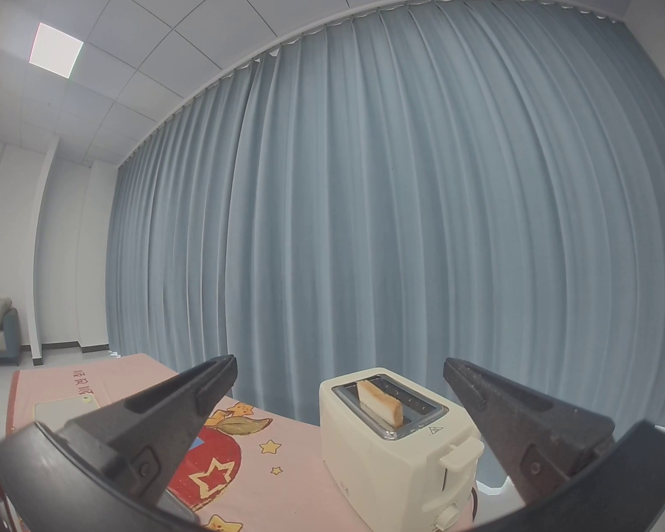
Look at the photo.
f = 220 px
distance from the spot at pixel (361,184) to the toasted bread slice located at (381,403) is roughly 87.5 cm
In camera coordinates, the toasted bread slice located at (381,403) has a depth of 22.4 cm.
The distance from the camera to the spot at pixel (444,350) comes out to 77.4 cm.
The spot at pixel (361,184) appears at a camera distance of 92.5 cm.
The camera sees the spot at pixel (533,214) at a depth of 63.6 cm.
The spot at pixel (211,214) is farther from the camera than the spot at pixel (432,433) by 111.4 cm.
